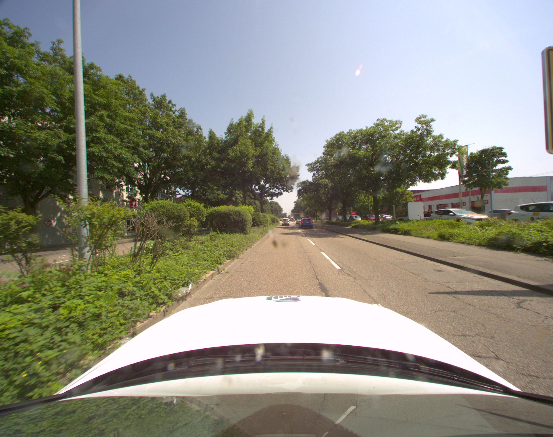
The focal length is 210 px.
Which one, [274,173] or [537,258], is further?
[274,173]

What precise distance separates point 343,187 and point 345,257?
19.9 meters

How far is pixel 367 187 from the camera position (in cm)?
2364

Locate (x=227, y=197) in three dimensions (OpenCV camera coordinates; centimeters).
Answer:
(-1085, -405, 4229)

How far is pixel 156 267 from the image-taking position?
4.51m

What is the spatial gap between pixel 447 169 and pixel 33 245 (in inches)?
1085

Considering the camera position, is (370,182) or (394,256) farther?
(370,182)

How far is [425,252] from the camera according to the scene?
812 centimetres

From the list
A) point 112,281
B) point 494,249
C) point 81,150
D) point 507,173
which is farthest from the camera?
point 507,173

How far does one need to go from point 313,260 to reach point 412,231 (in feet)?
32.1

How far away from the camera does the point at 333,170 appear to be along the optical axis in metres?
19.4

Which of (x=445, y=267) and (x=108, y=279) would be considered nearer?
(x=108, y=279)

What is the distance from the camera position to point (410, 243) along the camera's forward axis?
10646 millimetres

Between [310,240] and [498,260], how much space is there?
924cm

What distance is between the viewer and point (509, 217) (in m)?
11.3

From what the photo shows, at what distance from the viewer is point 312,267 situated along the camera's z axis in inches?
252

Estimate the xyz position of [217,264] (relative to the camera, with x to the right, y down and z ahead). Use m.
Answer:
(-1.84, 1.37, 6.08)

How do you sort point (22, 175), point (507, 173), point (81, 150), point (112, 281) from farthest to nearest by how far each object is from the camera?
1. point (507, 173)
2. point (22, 175)
3. point (81, 150)
4. point (112, 281)

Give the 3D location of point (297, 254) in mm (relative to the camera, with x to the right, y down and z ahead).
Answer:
(722, 1553, 8655)

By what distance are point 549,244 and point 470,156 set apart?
24.8 meters

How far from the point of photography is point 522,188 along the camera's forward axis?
35.1 metres

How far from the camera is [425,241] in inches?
433

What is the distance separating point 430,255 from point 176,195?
3968 centimetres
